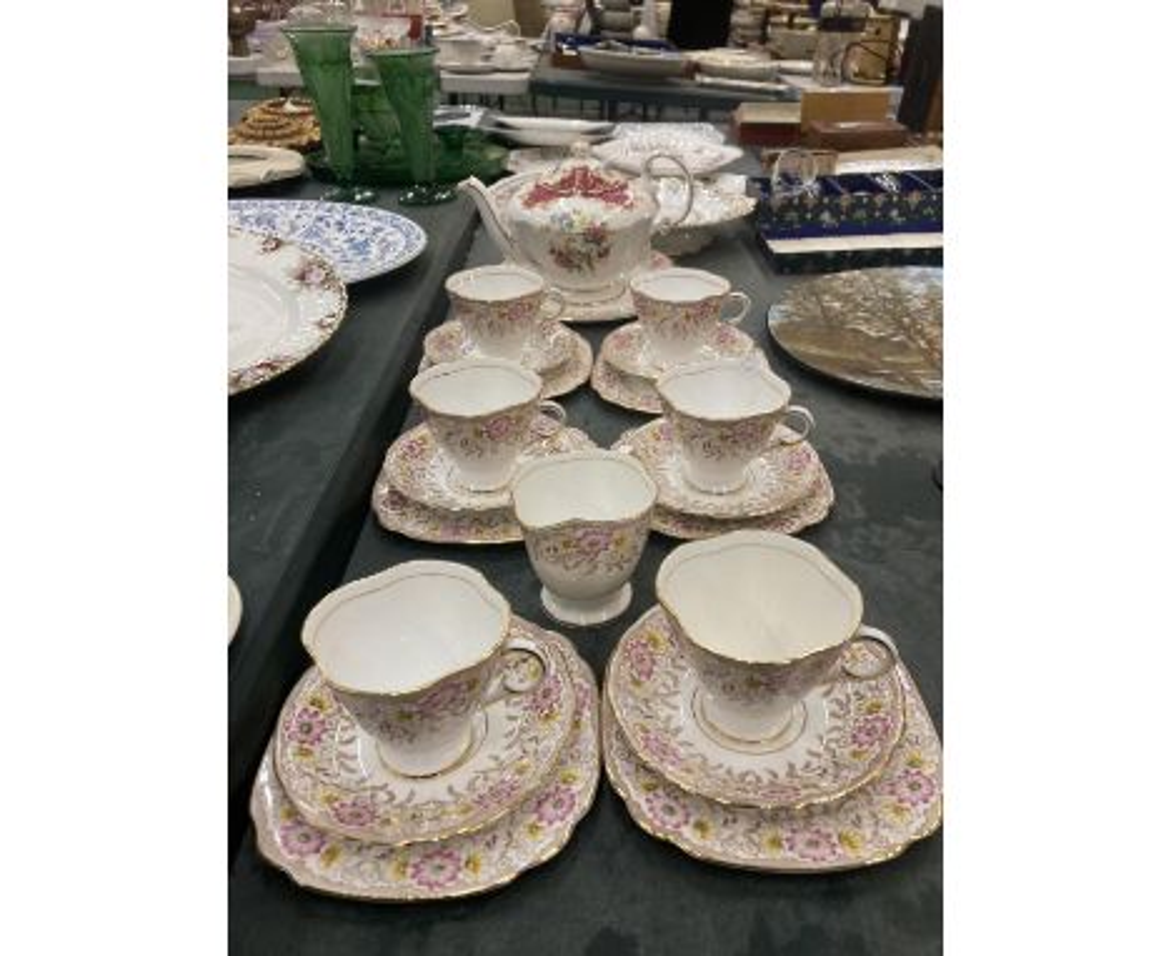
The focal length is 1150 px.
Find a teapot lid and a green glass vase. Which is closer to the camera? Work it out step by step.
Teapot lid: pixel (581, 181), depth ≈ 102.1 cm
Green glass vase: pixel (331, 98), depth ≈ 116.8 cm
Comparison: 102.1 < 116.8
Closer to the camera: teapot lid
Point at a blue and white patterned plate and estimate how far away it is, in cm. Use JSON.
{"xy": [336, 233], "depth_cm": 108.0}
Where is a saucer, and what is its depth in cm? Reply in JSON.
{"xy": [449, 854], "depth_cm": 59.1}
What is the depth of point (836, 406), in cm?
90.7
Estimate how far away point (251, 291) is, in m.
0.906
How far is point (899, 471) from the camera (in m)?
0.835
